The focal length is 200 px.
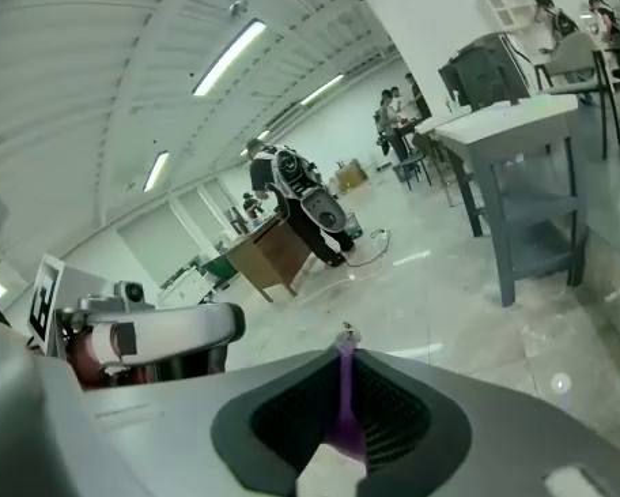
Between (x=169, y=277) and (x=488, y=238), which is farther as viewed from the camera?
(x=169, y=277)

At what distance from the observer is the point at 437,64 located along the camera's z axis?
1493mm

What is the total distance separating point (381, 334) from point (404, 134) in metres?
3.296

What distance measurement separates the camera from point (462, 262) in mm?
1046

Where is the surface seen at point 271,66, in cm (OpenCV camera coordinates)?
(-73.8, -288.0, 268.5)

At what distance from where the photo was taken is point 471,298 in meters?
0.822

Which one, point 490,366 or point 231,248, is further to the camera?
point 231,248

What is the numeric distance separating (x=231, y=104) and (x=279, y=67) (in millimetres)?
1003

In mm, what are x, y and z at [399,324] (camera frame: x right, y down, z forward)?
(479, 426, 1020)

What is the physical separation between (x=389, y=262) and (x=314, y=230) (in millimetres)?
775

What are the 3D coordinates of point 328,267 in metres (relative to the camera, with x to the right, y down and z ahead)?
(0.193, 0.203, 2.187)

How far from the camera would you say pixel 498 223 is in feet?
1.706

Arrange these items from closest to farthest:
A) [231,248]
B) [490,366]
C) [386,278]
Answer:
1. [490,366]
2. [386,278]
3. [231,248]

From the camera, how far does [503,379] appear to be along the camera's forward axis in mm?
463

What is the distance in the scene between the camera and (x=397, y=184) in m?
3.243

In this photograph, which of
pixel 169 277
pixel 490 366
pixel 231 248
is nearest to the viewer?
pixel 490 366

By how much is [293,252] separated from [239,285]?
211.8 cm

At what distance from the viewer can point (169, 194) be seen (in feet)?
15.286

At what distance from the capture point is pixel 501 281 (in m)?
0.622

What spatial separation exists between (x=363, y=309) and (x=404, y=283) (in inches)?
12.84

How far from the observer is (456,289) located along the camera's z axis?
93.6 cm

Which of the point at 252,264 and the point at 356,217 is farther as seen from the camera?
the point at 356,217

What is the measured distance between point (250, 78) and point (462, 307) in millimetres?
3922
